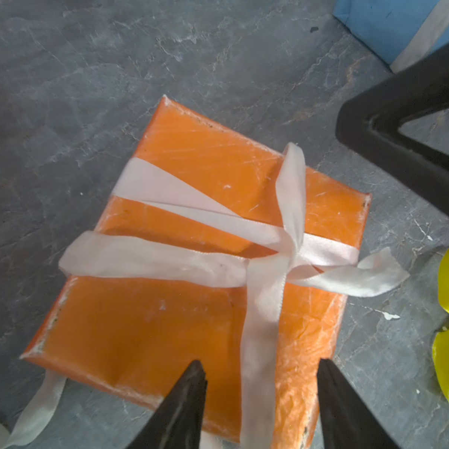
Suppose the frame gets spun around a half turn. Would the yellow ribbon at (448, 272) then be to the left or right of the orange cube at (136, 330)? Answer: left
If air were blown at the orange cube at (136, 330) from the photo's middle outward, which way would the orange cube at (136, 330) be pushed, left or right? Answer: left
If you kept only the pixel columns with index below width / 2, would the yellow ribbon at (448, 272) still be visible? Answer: no
